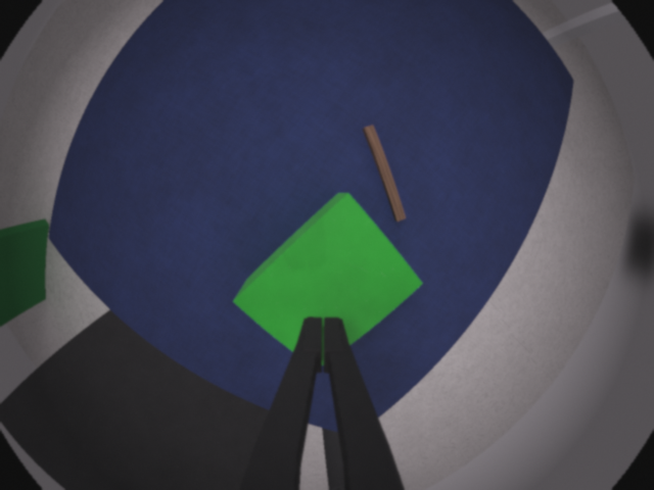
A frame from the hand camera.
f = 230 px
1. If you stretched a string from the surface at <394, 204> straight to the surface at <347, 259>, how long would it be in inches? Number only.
2.8
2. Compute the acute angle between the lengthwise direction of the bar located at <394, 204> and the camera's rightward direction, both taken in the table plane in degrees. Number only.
69
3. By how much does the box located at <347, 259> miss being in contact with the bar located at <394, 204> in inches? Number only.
0.9
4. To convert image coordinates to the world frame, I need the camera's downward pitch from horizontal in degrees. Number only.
76
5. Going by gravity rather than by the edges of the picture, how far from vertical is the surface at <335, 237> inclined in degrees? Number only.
90
